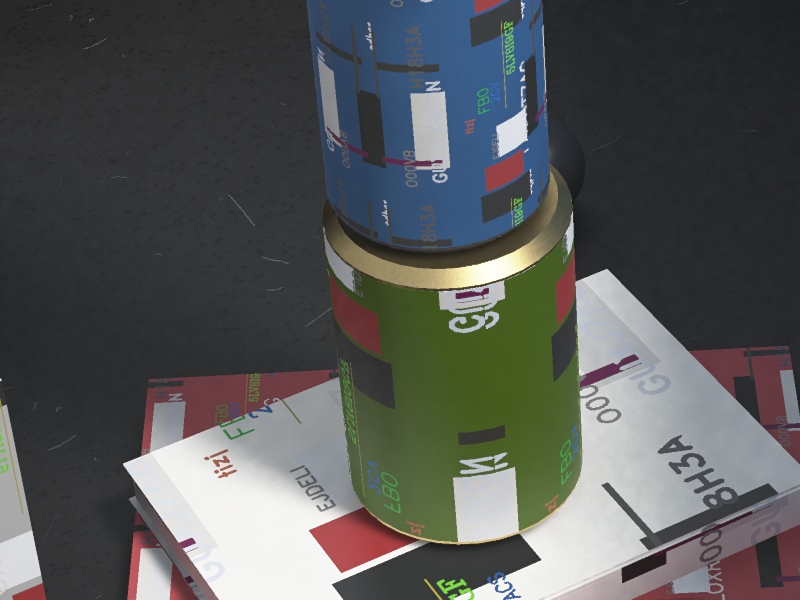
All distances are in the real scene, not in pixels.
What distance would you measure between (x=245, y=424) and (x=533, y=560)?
0.12 m

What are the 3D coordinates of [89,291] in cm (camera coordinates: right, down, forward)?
(-11.2, -0.3, 108.2)

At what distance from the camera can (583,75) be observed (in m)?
1.16

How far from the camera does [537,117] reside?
85.5 centimetres

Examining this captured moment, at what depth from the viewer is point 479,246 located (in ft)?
2.85

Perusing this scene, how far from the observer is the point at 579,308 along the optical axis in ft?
3.33

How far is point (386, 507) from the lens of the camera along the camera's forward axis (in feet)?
3.05

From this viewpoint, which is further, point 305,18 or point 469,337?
point 305,18

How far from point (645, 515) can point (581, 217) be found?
0.19 meters

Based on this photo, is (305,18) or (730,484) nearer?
(730,484)

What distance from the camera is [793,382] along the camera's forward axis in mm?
1003

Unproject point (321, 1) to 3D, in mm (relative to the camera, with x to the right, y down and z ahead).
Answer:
(-22, -82, 824)

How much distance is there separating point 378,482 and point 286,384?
4.14 inches

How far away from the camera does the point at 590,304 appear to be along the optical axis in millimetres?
1016

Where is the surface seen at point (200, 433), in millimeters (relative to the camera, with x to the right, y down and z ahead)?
(-65, 44, 979)

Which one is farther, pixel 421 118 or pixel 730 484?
pixel 730 484

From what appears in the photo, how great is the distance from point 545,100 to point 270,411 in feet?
0.58

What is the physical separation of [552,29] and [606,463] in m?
0.28

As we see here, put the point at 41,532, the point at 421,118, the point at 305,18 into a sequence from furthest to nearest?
1. the point at 305,18
2. the point at 41,532
3. the point at 421,118

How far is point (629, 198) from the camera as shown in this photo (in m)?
1.10

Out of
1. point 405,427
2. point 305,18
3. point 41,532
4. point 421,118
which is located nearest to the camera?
point 421,118

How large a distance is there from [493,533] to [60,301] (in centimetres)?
22.8

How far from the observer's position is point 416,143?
837 millimetres
